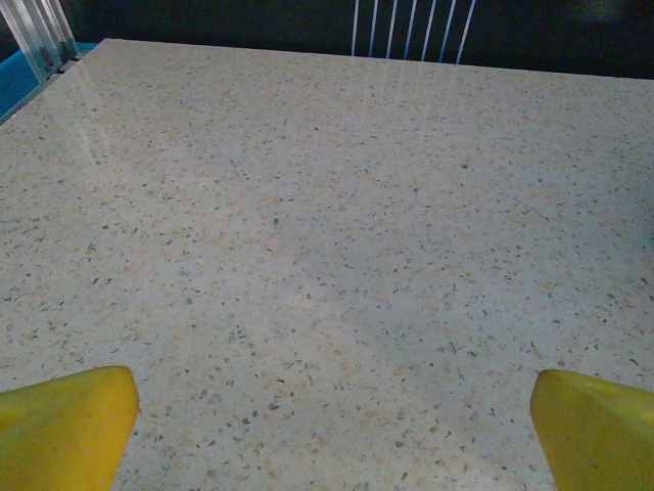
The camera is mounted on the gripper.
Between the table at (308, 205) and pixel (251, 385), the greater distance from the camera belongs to the table at (308, 205).
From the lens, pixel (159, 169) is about 26.8 cm away.
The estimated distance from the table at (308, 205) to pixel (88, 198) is 13.7 cm.
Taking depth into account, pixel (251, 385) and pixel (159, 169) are 16.9 cm apart.
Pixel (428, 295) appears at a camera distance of 20.7 cm.
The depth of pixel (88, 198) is 24.6 cm.
